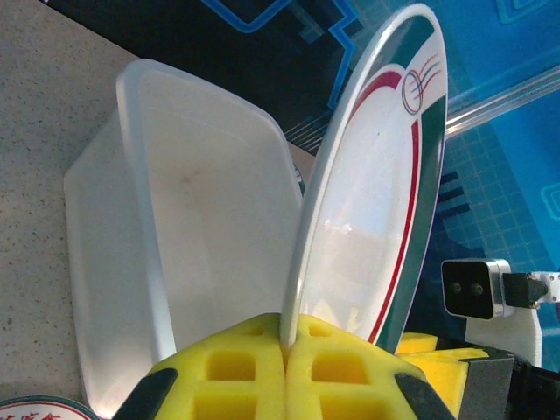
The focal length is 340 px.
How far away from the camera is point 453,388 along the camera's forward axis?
0.176 meters

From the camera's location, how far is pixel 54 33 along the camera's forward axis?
440 mm

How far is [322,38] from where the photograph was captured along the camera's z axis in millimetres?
581

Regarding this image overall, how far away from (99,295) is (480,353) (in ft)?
0.971

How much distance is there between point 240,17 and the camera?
0.518 metres

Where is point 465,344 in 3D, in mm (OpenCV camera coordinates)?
(132, 96, 239)

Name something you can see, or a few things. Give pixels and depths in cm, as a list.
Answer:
- upright plate (367,228): 14.7 cm

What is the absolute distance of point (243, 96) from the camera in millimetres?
680

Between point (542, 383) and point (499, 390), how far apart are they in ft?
0.107

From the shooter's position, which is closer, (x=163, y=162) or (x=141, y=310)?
(x=141, y=310)

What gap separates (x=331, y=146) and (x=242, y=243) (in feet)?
1.331

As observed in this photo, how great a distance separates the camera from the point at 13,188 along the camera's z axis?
0.344 meters

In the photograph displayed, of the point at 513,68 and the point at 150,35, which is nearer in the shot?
the point at 150,35

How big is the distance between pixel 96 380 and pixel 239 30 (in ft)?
1.667

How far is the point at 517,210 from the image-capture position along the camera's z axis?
0.737 meters

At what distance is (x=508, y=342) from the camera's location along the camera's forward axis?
0.226 metres

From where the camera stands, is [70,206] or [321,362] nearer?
[321,362]

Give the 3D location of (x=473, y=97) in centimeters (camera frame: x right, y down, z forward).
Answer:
(45.6, -26.3, 79.3)
